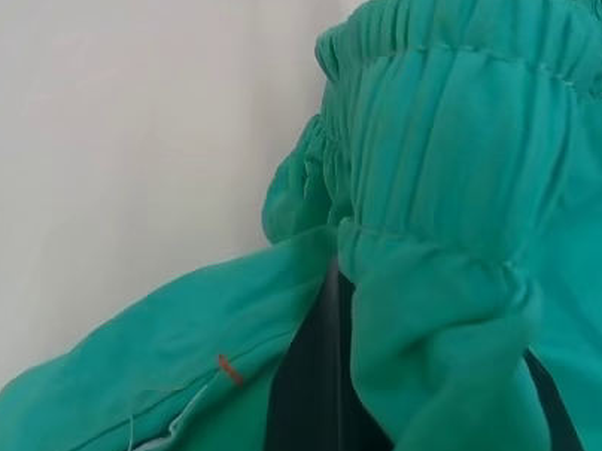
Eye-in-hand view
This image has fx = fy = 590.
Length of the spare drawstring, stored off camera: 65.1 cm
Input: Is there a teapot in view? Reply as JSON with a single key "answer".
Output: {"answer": "no"}
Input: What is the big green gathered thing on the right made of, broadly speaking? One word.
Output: fabric
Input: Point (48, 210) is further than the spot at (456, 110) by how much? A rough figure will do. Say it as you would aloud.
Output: Eighteen centimetres.
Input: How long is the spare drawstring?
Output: 65.1 cm
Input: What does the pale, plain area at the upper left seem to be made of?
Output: Unclear, just a smooth pale surface
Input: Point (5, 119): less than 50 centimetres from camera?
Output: Yes.
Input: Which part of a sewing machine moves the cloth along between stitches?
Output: The feed dogs
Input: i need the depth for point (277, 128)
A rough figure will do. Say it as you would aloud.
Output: Twenty-five centimetres.
